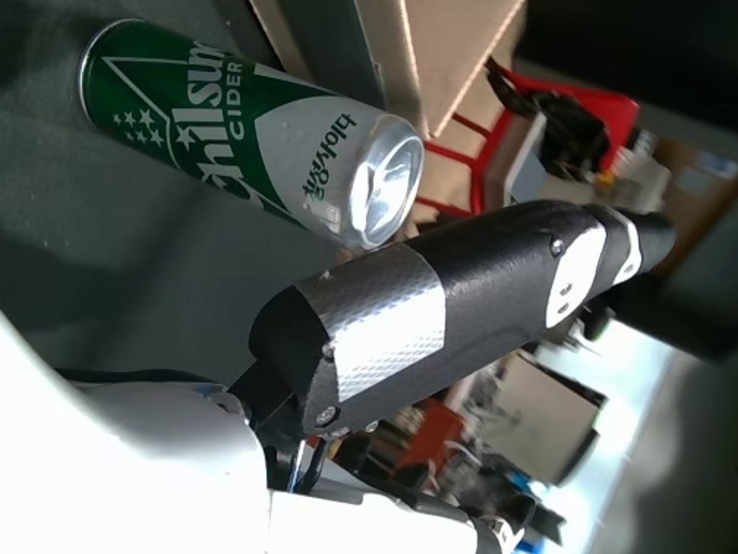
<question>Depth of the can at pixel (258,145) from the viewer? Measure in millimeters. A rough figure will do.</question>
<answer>approximately 207 mm</answer>
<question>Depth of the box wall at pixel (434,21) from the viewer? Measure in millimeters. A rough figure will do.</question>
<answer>approximately 373 mm</answer>
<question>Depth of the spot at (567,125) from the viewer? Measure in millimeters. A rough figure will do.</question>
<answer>approximately 2293 mm</answer>
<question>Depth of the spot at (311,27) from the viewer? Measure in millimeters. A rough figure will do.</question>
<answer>approximately 288 mm</answer>
